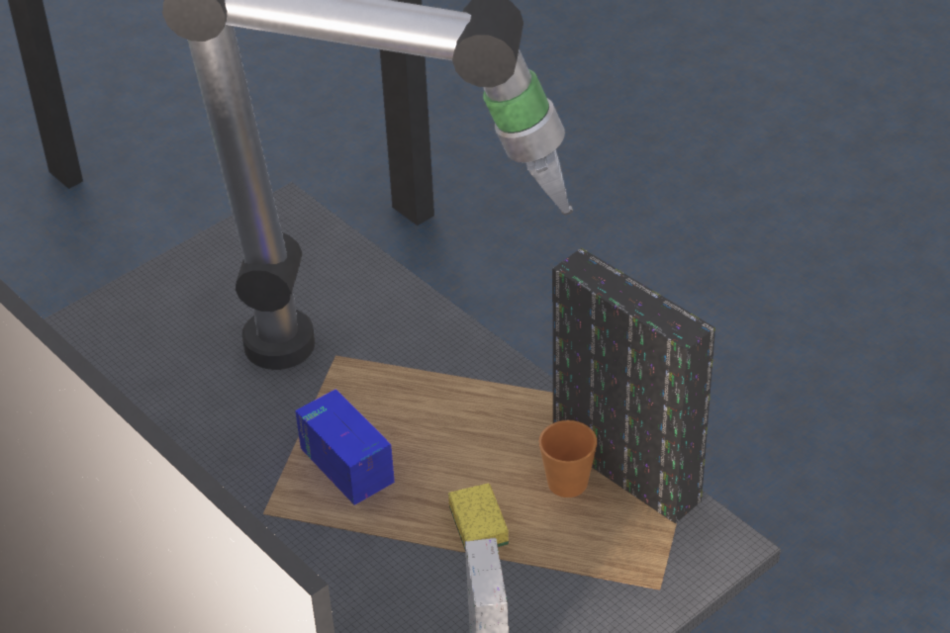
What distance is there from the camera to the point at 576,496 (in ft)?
8.043

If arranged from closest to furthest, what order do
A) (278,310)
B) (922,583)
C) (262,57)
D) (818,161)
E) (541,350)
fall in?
(278,310) < (922,583) < (541,350) < (818,161) < (262,57)

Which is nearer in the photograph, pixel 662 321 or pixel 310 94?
pixel 662 321

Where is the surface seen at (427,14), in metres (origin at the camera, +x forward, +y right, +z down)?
(2.240, -0.056, -0.363)

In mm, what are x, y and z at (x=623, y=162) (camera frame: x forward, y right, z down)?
(4299, 343, -355)

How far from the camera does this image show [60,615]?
2463 mm

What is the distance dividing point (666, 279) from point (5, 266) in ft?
4.746

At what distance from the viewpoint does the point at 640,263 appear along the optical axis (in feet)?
13.266

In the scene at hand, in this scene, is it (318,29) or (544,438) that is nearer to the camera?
(318,29)

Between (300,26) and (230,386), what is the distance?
0.599m

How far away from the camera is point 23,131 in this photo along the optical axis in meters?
4.456

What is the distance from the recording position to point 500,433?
253.8cm

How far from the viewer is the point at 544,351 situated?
385.4cm

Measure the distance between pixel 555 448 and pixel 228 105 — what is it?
61.6 cm

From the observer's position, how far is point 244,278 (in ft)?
8.314

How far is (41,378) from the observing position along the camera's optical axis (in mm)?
2002

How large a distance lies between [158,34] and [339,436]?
2535 millimetres
